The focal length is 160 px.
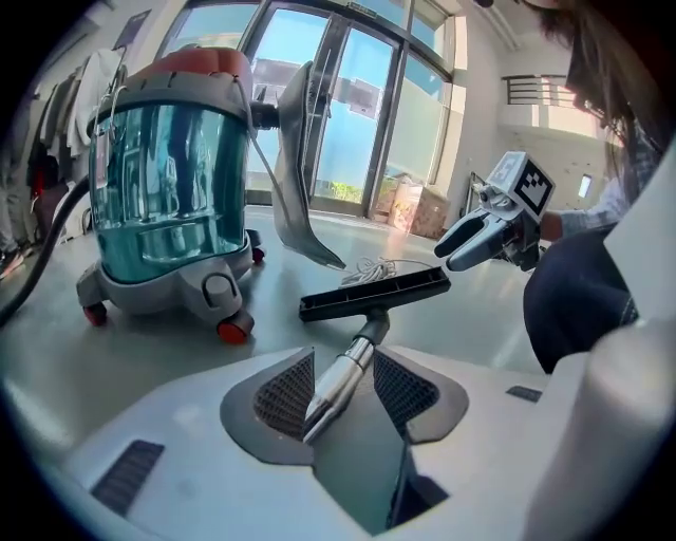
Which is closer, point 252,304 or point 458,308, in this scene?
point 252,304

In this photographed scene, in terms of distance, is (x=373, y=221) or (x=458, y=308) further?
(x=373, y=221)

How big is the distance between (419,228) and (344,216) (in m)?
0.831

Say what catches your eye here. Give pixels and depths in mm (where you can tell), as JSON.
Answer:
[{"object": "wand", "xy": [338, 386], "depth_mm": 161}, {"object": "teal canister vacuum", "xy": [174, 202]}, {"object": "nozzle", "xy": [375, 293], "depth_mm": 263}]

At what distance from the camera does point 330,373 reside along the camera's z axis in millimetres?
176

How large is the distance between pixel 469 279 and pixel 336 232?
75.6 centimetres

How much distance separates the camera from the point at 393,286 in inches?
10.21

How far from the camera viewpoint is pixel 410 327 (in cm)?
31.0

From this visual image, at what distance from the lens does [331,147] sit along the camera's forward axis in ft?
4.353

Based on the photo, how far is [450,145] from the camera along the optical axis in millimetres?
1517

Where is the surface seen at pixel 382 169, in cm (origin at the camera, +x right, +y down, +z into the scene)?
(47.0, -110.3, 156.9)

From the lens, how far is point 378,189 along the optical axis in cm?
167.4

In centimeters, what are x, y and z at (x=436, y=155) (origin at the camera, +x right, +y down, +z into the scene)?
(131.0, -154.3, 170.4)

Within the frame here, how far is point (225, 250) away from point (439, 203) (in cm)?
197.2

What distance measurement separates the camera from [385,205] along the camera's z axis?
1857 mm

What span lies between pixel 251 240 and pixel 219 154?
0.813 feet

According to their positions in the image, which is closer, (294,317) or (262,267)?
(294,317)

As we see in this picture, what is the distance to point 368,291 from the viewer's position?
10.41 inches
